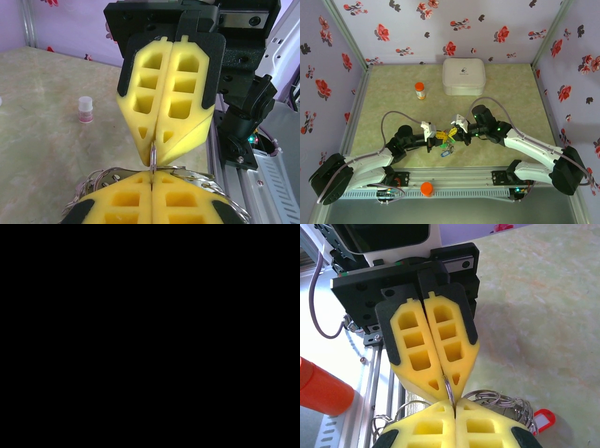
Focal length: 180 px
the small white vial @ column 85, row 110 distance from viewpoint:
367 millimeters
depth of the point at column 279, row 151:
404 millimeters
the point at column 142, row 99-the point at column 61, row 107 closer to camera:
The point at column 142, row 99
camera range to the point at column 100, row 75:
602 millimeters
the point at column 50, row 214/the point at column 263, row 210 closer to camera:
The point at column 50, row 214
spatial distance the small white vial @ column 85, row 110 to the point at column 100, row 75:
265 millimeters
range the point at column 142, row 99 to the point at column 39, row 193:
236 millimeters
